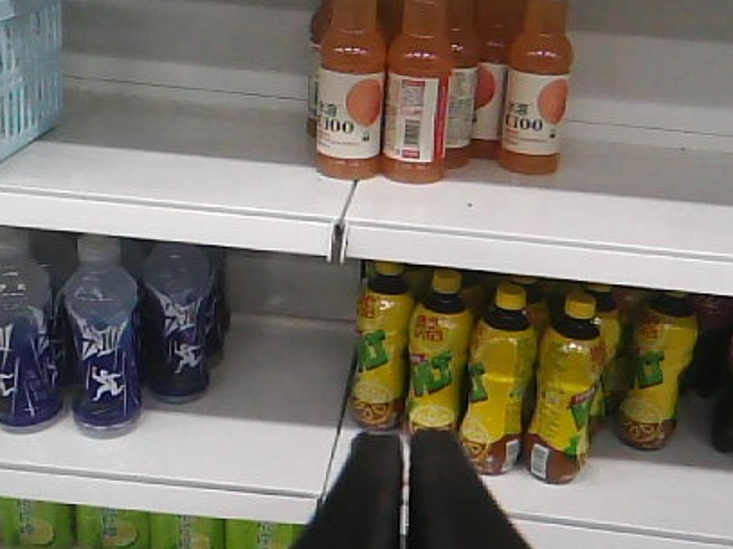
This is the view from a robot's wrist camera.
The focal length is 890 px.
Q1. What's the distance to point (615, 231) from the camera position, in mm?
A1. 790 mm

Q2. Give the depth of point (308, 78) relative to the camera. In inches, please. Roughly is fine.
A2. 40 in

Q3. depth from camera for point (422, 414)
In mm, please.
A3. 955 mm

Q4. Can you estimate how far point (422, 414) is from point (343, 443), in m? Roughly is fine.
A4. 0.10 m

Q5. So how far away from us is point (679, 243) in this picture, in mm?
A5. 772 mm

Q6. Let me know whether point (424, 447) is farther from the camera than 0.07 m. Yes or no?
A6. yes

